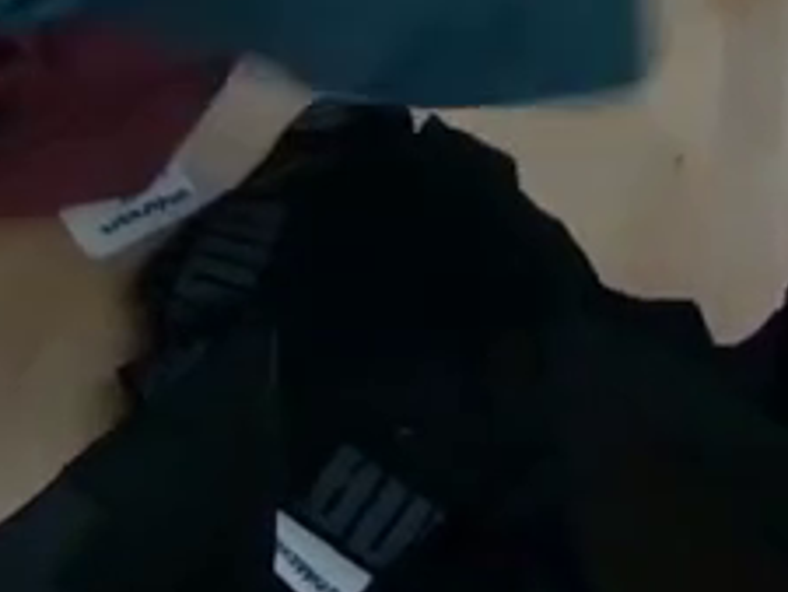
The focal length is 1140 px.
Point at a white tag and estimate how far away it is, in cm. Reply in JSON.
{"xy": [113, 225], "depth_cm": 39.4}
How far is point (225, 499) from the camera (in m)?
0.074
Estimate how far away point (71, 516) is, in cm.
6.8
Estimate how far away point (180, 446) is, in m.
0.079
